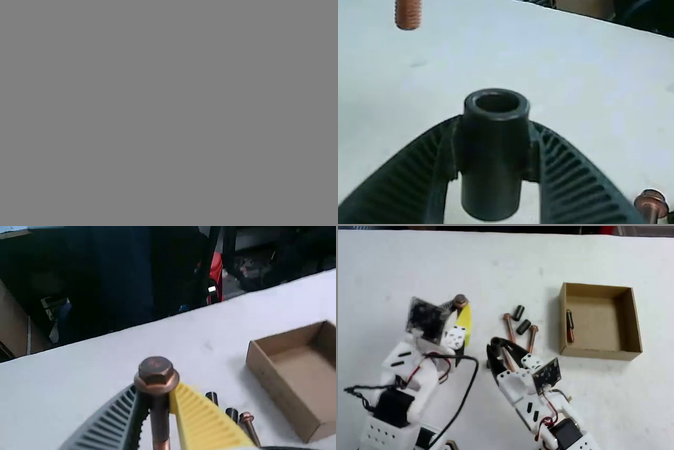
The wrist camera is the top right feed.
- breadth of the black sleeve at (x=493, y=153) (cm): 2.3
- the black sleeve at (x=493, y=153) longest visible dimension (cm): 4.2
